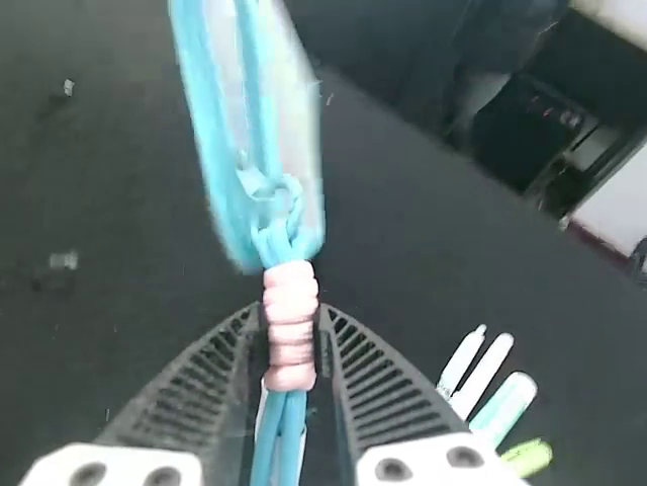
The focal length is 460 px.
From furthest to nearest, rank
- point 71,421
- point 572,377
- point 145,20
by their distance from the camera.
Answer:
point 145,20 → point 572,377 → point 71,421

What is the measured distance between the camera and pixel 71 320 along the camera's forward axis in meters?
0.26

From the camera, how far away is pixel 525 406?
305 mm

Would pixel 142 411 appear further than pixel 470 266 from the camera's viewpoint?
No

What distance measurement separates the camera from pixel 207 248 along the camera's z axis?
316mm

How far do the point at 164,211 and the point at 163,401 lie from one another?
25.2 centimetres

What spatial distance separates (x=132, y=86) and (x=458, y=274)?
1.030 feet

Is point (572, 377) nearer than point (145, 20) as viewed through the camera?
Yes

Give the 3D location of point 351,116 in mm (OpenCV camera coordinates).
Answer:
(33, -119, 455)

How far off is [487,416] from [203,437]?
10.11 inches

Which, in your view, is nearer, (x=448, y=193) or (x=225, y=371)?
(x=225, y=371)

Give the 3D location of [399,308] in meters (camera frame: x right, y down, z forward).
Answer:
(0.059, 0.051, 0.329)

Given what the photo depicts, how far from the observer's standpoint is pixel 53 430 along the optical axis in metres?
0.23

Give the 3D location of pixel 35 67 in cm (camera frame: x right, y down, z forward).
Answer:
(-23.3, -14.0, 38.0)

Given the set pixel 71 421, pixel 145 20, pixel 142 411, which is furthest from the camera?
pixel 145 20

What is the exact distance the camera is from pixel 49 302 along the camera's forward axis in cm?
26.6

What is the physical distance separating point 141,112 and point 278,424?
324mm

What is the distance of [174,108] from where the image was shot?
391 millimetres

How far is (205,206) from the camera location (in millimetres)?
337

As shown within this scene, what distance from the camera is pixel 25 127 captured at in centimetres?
33.8

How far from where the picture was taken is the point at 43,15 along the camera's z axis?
427mm

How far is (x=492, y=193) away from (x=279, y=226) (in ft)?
1.17

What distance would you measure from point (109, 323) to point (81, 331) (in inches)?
0.59
